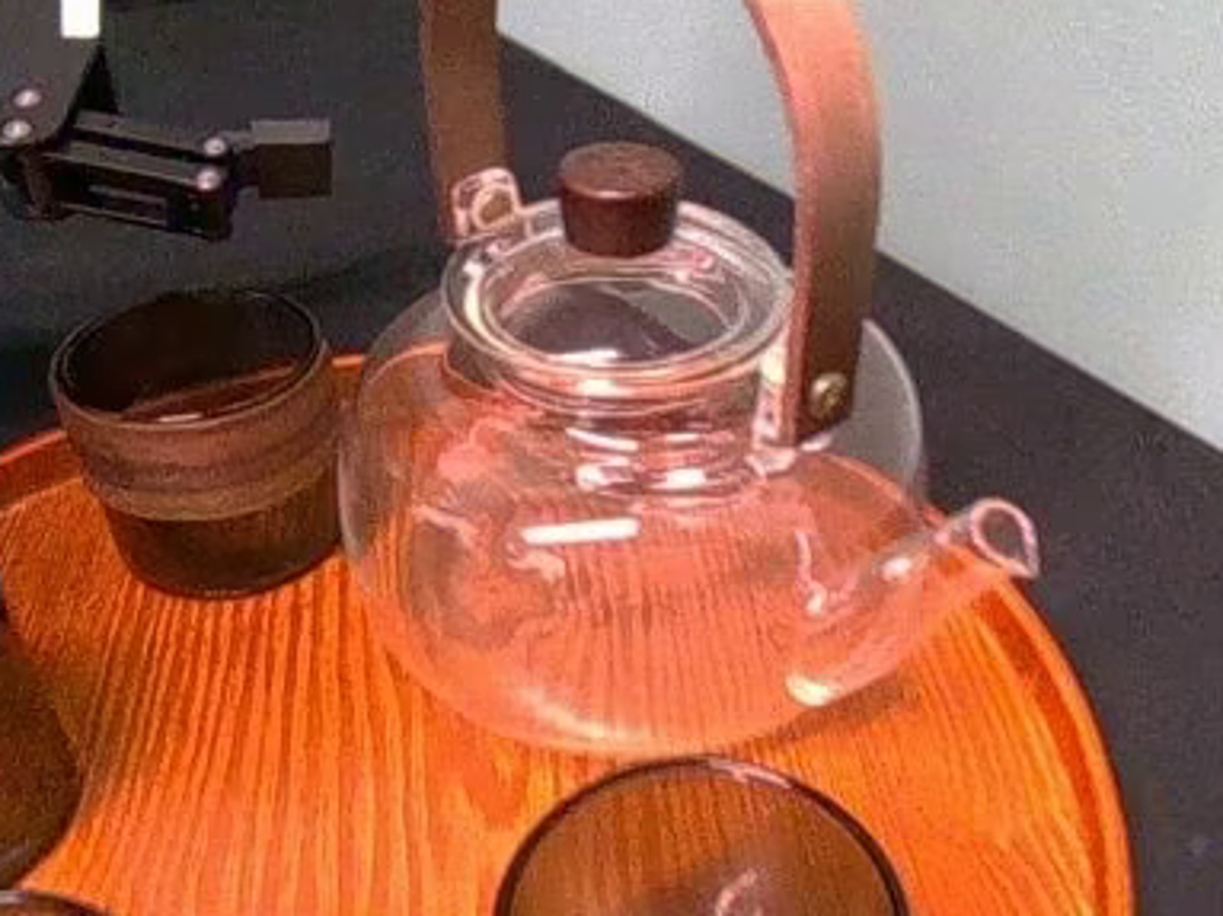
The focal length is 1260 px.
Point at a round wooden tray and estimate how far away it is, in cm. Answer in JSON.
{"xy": [288, 821], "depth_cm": 28.7}
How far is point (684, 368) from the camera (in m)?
0.259
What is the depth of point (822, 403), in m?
0.244
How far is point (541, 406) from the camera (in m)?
0.264
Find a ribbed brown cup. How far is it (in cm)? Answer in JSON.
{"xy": [145, 390], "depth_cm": 35.4}
